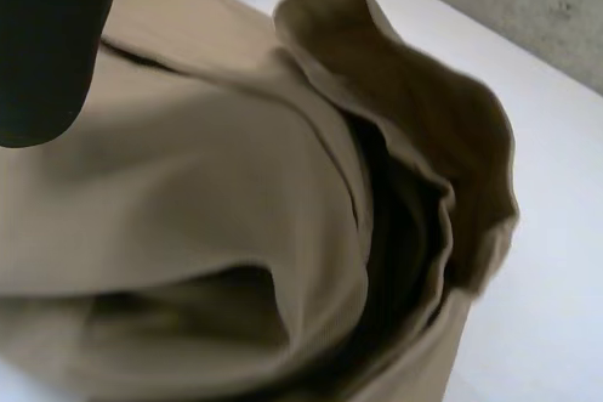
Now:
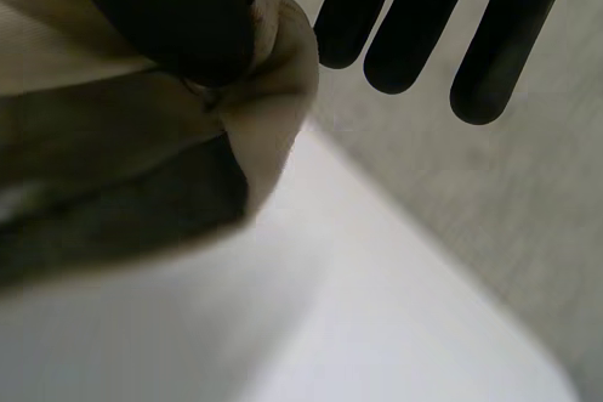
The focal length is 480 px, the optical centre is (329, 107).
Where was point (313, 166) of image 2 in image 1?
[582, 106]
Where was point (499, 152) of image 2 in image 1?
out of view
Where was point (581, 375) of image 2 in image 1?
out of view
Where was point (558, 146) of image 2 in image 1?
out of view
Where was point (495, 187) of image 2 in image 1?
out of view
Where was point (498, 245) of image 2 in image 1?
out of view
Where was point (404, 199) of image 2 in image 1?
out of view
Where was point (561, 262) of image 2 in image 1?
out of view
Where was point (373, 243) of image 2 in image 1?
out of view
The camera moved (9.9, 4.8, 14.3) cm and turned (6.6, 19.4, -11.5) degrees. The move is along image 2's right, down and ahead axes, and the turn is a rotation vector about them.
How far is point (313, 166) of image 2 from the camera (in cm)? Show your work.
Match in image 1: (582, 106)
Lens distortion: small
Without the rotation = (582, 106) rotated by (-6.6, -19.4, 11.5) degrees = (393, 189)
Disparity in x = 393 - 313 = 80 px
Pixels from centre = 393 - 329 = 64 px
Depth = (focal length * move right - pixels from centre * move ahead) / disparity = (480 * 9.9 - 64 * 14.3) / 80 = (4752 - 915.2) / 80 = 3836.8 / 80 = 48.0 cm
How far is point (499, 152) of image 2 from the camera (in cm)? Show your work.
Match in image 1: out of view, so can't triangulate
Depth ~ 52.6 cm
